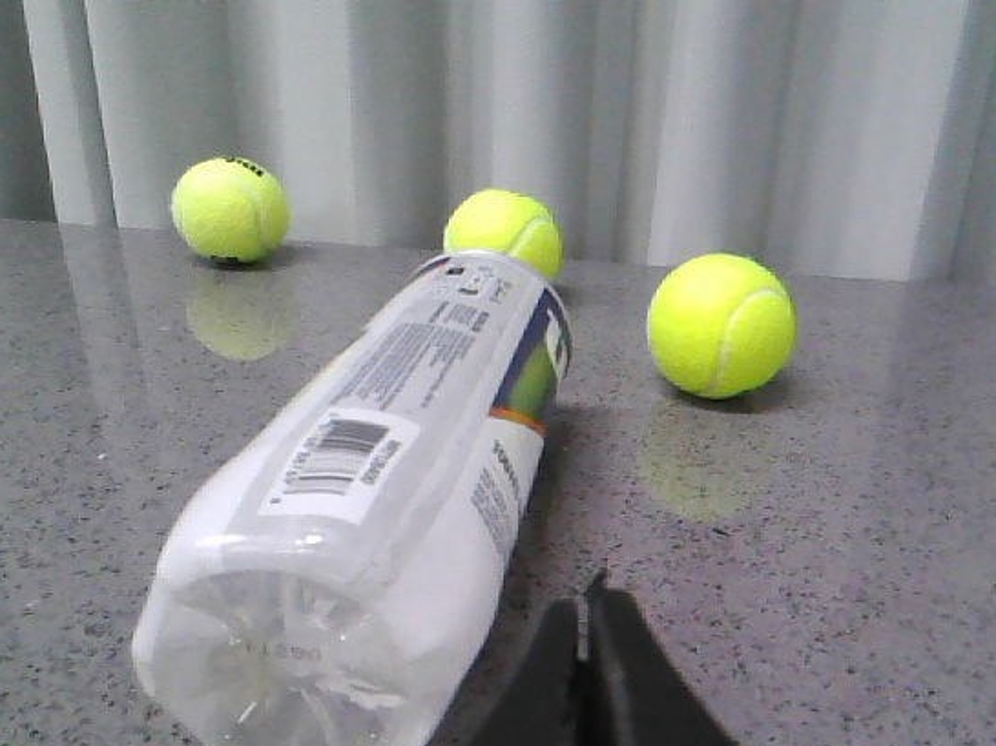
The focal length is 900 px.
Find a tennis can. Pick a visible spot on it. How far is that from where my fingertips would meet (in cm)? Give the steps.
Where the fingertips would meet: at (595, 663), depth ~ 11.7 cm
Tennis can: at (369, 511), depth ~ 18.3 cm
Forward = object depth - fingertip depth = 18.3 - 11.7 = 6.6 cm
Right of the fingertips ~ -4.4 cm
Down from the fingertips ~ -1.3 cm
Total distance = sqrt(forward**2 + right**2 + down**2) = sqrt(6.6**2 + (-4.4)**2 + (-1.3)**2) = 8.0 cm
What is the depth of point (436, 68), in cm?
62.1
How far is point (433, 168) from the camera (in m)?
0.65
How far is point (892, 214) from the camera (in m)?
0.61
